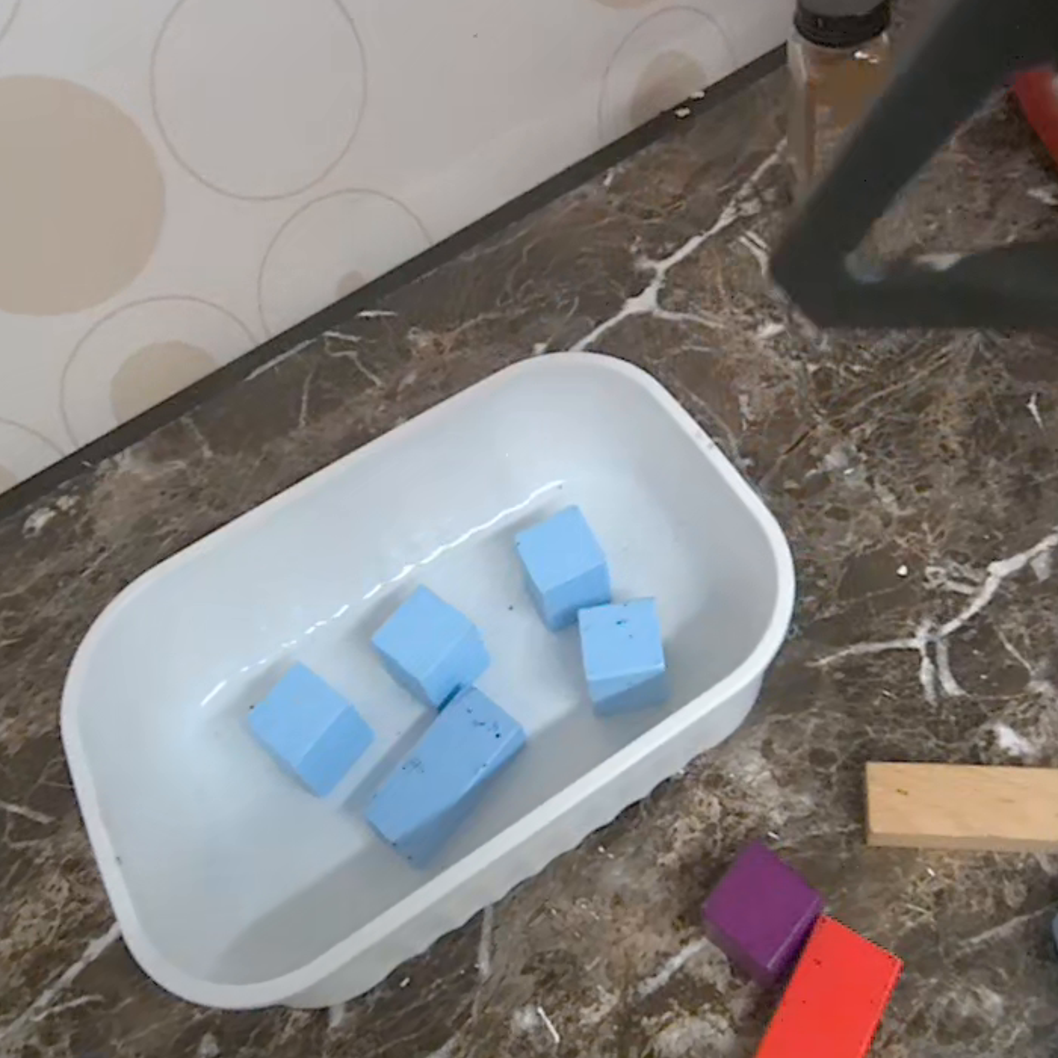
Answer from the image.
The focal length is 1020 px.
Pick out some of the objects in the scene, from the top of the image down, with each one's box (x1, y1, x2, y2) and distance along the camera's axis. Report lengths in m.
1. white plastic bin: [60, 355, 795, 1008]; 0.380 m
2. blue block: [514, 506, 611, 630]; 0.403 m
3. blue block: [372, 586, 490, 709]; 0.388 m
4. blue block: [577, 597, 668, 715]; 0.378 m
5. blue block: [248, 664, 375, 795]; 0.378 m
6. blue block: [366, 686, 526, 869]; 0.383 m
7. purple block: [703, 840, 824, 985]; 0.327 m

